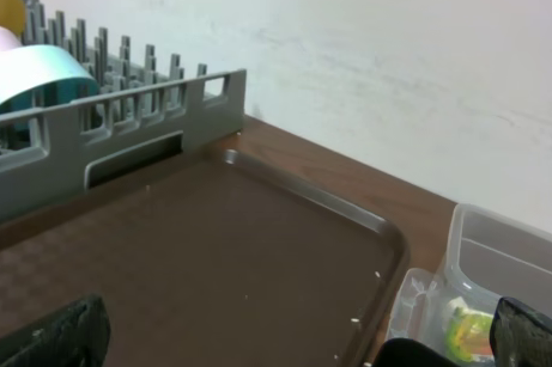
Question: Measured only along the gripper's pointing direction, how far away from the fingertips is the dark brown serving tray seen at (243, 269)? Give it in cm. Roughly is fine. Just the number.
Answer: 22

Question: Tell me if the dark brown serving tray seen at (243, 269) is further right than the fingers. (Y/N)
Answer: N

